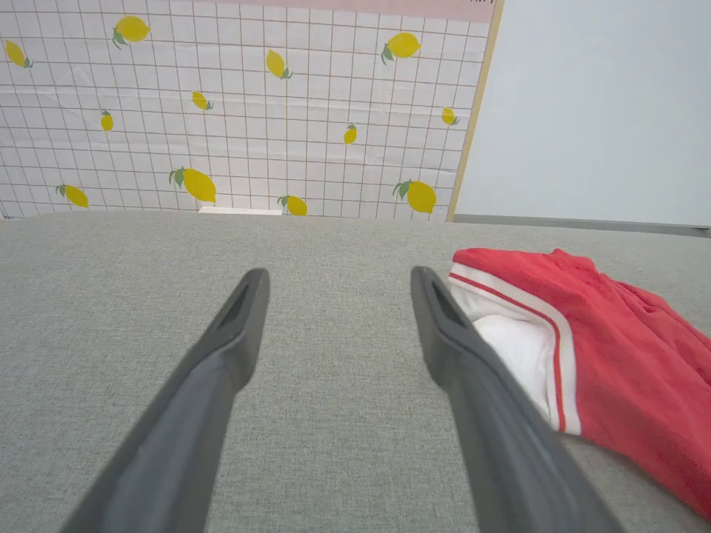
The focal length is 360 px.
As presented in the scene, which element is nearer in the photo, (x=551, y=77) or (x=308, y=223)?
(x=308, y=223)

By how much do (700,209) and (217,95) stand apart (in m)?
1.620

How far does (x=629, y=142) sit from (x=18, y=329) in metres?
1.488

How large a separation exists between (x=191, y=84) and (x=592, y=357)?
2.887 feet

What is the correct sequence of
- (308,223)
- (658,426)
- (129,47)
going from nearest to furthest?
(658,426) < (308,223) < (129,47)

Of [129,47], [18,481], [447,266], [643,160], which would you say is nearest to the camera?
[18,481]

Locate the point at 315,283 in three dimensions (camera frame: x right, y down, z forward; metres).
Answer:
(-0.035, 0.015, 0.316)

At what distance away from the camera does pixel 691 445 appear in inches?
7.47

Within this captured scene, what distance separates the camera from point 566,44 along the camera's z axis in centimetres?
98.2

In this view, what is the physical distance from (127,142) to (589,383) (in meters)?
0.991

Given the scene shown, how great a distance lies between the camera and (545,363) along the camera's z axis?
0.240 meters

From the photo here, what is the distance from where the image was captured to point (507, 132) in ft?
3.596

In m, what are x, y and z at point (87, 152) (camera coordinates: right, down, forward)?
(-0.667, -0.286, 0.823)

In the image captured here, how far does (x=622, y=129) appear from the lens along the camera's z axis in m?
1.124

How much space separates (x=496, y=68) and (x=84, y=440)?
3.803 feet

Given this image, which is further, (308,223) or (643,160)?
(643,160)

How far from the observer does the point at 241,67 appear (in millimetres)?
762

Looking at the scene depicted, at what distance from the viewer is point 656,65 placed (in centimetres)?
103.2

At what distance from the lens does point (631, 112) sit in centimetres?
109.8

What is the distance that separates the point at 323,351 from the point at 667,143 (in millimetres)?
1425

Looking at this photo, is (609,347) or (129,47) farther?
(129,47)

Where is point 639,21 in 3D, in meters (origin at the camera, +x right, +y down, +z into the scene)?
(0.765, -0.658, 0.967)

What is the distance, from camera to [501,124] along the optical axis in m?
1.082
